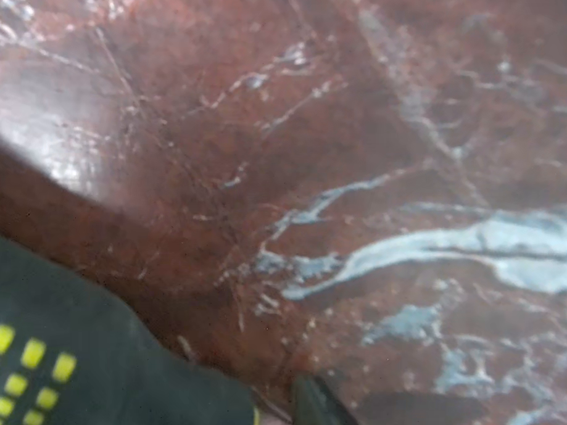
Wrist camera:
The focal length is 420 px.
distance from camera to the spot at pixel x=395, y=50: 0.079 m
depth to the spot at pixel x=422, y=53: 0.080 m
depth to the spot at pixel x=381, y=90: 0.082 m
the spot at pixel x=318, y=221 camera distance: 0.090 m
